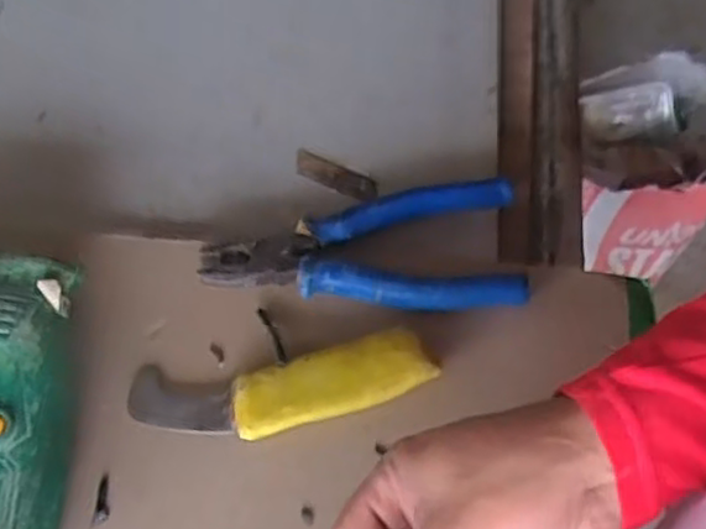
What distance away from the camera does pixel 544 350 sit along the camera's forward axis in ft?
1.596

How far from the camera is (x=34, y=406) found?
0.439m

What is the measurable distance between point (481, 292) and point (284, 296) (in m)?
0.112

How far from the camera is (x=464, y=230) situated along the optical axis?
0.521 meters

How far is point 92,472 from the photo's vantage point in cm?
45.6

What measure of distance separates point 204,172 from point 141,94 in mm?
78

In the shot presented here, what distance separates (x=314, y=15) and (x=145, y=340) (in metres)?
0.263

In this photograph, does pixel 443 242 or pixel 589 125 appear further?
pixel 589 125

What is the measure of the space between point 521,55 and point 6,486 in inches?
16.71

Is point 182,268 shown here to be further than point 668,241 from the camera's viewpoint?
No

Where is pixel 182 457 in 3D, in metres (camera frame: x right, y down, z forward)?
(-0.090, 0.102, 0.457)

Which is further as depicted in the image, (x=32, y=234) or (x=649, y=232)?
(x=649, y=232)

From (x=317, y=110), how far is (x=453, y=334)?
7.56 inches

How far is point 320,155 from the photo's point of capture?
1.843ft

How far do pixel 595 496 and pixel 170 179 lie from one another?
0.347 meters

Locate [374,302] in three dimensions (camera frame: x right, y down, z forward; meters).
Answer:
(0.012, 0.021, 0.487)

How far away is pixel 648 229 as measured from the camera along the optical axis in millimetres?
1104

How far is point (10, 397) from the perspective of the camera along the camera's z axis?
44.0 centimetres

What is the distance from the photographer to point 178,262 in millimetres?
516

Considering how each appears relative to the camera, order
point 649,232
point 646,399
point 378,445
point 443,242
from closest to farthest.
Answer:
1. point 646,399
2. point 378,445
3. point 443,242
4. point 649,232

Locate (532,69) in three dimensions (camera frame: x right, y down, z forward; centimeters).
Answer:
(12.6, -13.7, 60.2)

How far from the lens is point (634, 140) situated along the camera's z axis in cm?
117.3

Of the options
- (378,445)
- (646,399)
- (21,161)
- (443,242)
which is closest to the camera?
(646,399)
